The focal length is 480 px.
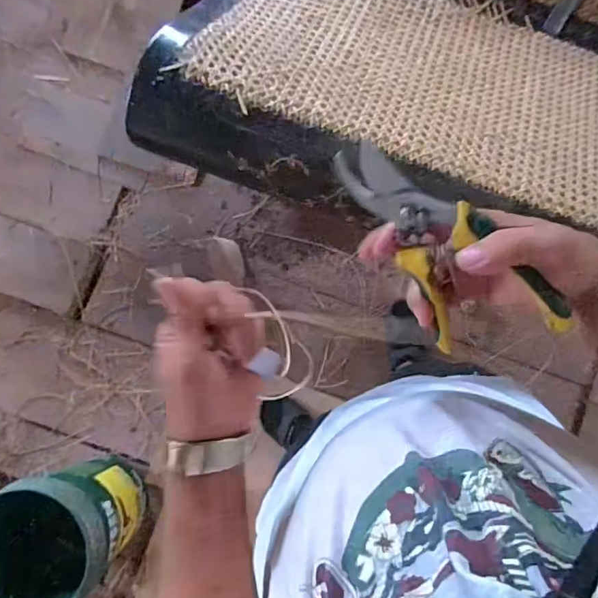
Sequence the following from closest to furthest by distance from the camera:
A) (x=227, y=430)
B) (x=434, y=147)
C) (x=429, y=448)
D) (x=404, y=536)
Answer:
(x=404, y=536) < (x=429, y=448) < (x=227, y=430) < (x=434, y=147)

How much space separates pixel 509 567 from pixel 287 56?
0.533 meters

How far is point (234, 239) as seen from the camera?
4.586 feet

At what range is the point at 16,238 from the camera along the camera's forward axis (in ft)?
4.693

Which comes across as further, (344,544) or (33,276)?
(33,276)

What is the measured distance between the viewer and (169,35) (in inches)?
20.90

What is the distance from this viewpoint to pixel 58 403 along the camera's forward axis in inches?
55.89

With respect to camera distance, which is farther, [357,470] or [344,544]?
[357,470]

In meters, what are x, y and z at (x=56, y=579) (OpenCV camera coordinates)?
(-0.555, 0.656, 1.218)

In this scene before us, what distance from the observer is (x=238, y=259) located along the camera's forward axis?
1.421 meters

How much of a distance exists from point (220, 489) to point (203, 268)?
106.9 centimetres

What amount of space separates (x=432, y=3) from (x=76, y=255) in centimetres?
117.1

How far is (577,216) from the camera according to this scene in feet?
1.571

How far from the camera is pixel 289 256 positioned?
1.406 meters

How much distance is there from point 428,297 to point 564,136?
344 mm

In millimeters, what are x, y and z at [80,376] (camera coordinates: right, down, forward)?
(-592, 214, 1418)

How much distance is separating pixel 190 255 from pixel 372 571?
1.198 meters

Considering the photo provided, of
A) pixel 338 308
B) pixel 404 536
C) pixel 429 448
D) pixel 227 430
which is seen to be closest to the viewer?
pixel 404 536

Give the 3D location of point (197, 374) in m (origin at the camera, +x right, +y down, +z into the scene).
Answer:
(-0.070, 0.054, 0.358)

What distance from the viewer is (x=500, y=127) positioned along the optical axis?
0.528 m

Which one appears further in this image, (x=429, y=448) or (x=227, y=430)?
(x=227, y=430)

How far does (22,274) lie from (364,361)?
3.212 ft

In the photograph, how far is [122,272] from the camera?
1.423m
